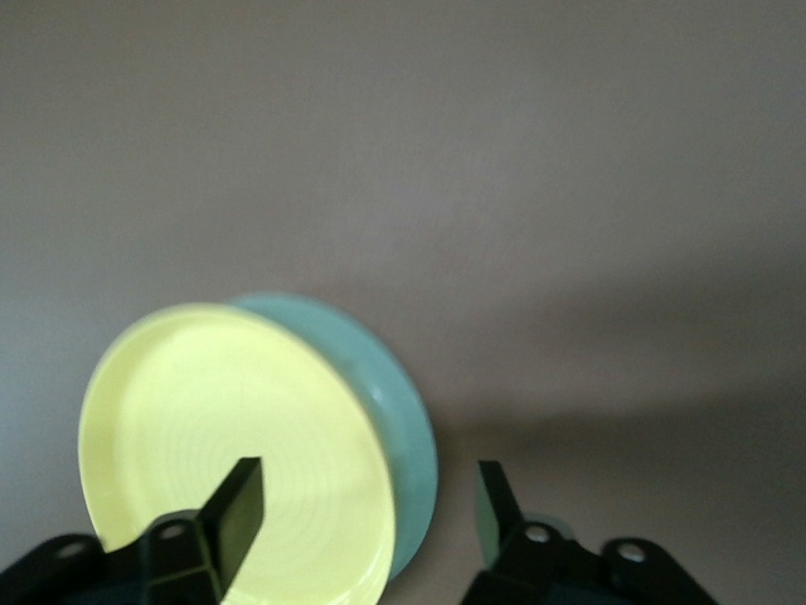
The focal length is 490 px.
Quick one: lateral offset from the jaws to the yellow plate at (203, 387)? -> 10.1 centimetres left
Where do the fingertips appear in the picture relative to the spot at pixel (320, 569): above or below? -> above
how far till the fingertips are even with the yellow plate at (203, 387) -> 10.7 centimetres
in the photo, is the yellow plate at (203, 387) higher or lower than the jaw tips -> higher
